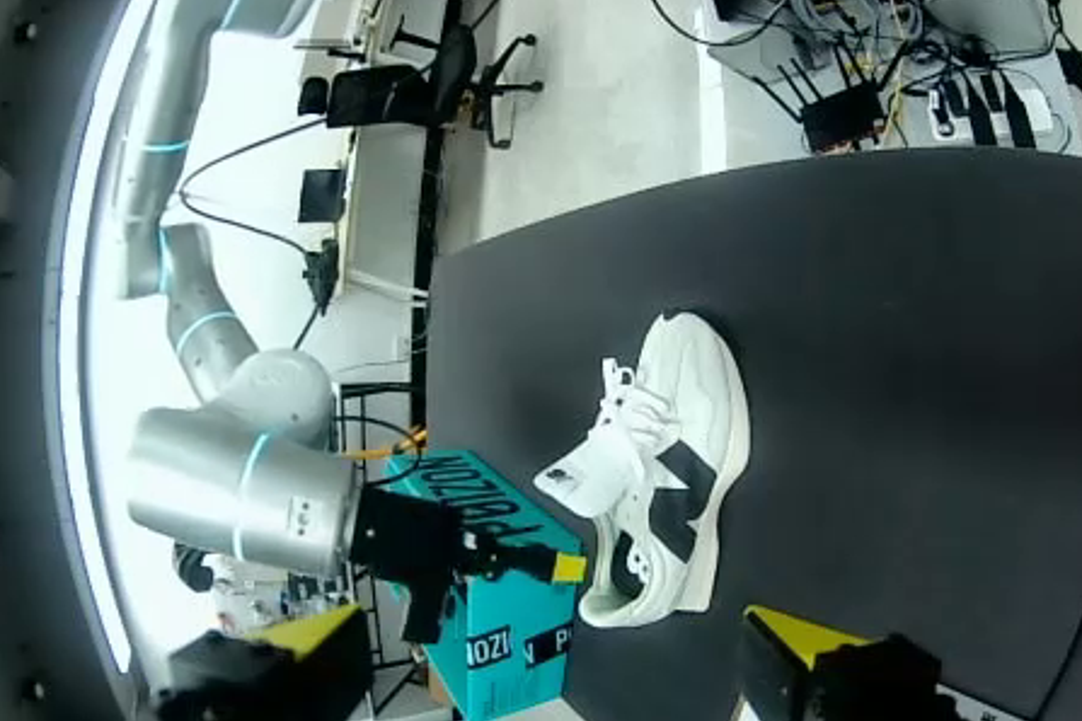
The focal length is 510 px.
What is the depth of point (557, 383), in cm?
68.1
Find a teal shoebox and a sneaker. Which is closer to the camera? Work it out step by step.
Teal shoebox: at (499, 654), depth ≈ 62.5 cm
Sneaker: at (662, 456), depth ≈ 41.6 cm
Compare the depths: 41.6 < 62.5
Answer: sneaker
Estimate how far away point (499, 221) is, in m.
2.468
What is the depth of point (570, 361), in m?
0.656
